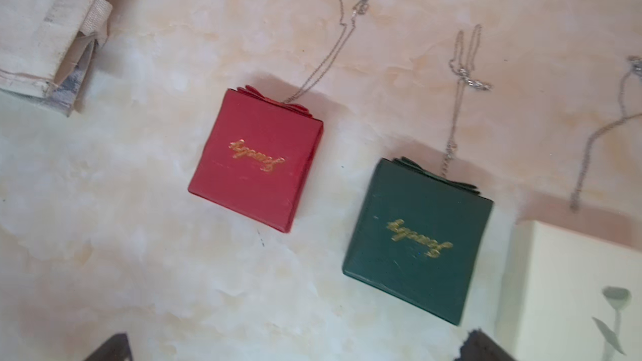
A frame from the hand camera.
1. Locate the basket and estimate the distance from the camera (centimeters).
No basket in view, so I can't say.
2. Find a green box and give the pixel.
(418, 237)
